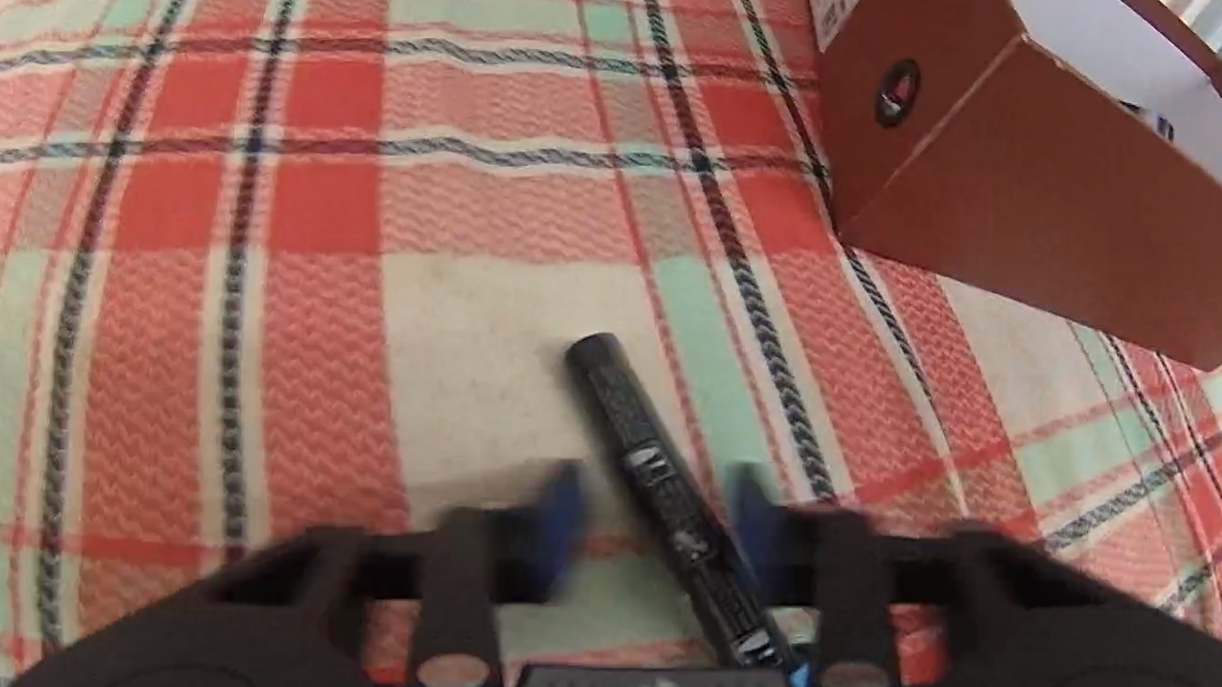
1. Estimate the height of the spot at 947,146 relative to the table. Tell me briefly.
Its height is 2.2 inches.
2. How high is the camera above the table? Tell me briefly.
It's 6.1 inches up.
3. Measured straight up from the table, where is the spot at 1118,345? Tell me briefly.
Its height is 0.0 inches.
